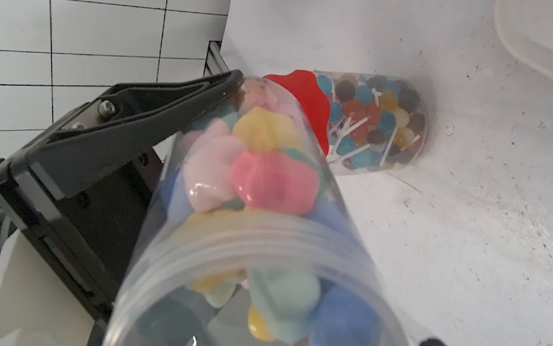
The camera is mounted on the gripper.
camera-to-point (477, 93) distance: 27.8 centimeters.
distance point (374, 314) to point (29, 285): 13.3 centimeters.
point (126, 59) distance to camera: 65.6 centimeters.
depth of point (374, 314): 8.1 centimeters.
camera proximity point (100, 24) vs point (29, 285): Point (29, 285).
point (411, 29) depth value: 32.2 centimeters.
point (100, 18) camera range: 59.5 centimeters.
